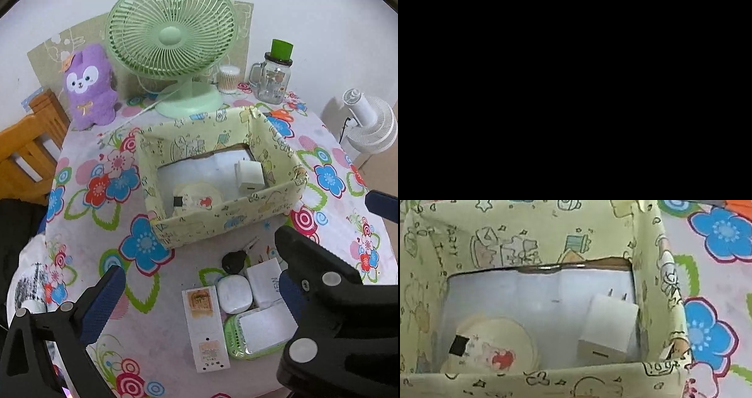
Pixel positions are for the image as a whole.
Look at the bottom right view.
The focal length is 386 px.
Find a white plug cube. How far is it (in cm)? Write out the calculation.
Location: (606, 330)
Endpoints: (583, 327), (631, 338)
Size in pixels = sqrt((631 - 583)^2 + (338 - 327)^2) = 49 px
Real size: about 3.9 cm
Depth = focal length * real size / size in pixels = 386 * 3.9 / 49 = 30.7 cm
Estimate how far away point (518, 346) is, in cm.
30.8
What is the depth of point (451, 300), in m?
0.346
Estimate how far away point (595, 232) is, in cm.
31.3
